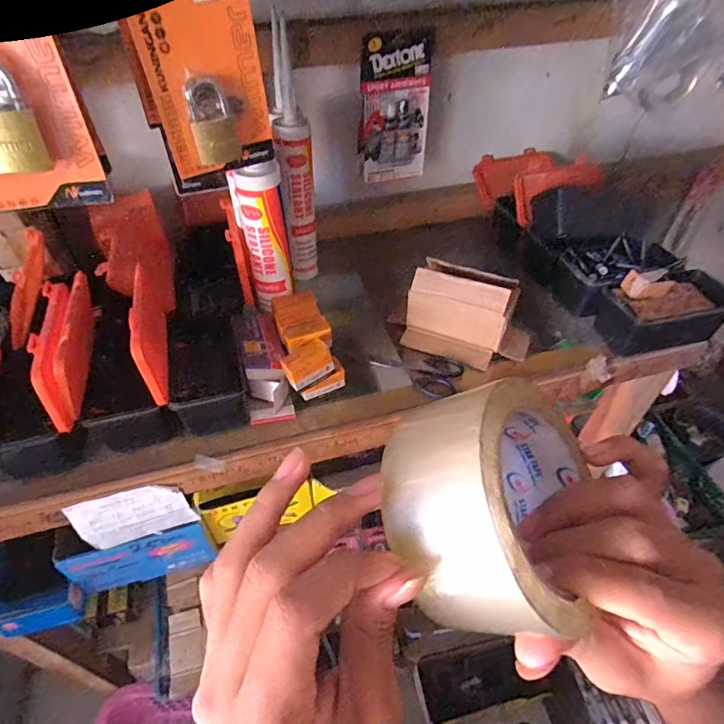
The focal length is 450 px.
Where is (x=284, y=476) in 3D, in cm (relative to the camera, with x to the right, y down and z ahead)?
(-3.3, 4.8, 18.8)

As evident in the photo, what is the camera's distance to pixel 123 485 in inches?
17.93

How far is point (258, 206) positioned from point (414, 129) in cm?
31.5

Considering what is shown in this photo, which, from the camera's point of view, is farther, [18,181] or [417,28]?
[417,28]

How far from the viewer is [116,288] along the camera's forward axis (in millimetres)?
496

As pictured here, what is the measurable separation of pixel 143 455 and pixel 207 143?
0.346m

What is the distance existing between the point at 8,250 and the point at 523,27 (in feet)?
2.472

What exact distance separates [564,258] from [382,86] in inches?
13.17

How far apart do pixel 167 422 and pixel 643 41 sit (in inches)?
21.46

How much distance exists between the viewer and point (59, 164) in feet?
0.717

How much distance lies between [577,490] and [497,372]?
346 millimetres

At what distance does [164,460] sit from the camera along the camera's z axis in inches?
19.02

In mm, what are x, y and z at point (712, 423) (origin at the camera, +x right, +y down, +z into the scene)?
(783, 139, 1032)

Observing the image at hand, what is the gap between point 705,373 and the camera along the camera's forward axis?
116.1cm

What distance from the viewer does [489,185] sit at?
0.781m

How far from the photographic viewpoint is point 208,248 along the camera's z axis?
2.300 ft

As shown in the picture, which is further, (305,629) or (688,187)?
(688,187)

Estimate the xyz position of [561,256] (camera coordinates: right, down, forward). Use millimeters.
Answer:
(268, -142, 622)

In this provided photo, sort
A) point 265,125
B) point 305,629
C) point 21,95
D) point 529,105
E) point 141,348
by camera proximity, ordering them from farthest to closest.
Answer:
point 529,105, point 141,348, point 265,125, point 21,95, point 305,629

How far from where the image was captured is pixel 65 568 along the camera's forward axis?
1.787 ft

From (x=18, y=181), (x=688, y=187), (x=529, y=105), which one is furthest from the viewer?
(x=688, y=187)

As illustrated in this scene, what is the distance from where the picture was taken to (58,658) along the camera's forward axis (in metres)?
0.728

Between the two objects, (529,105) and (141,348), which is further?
(529,105)
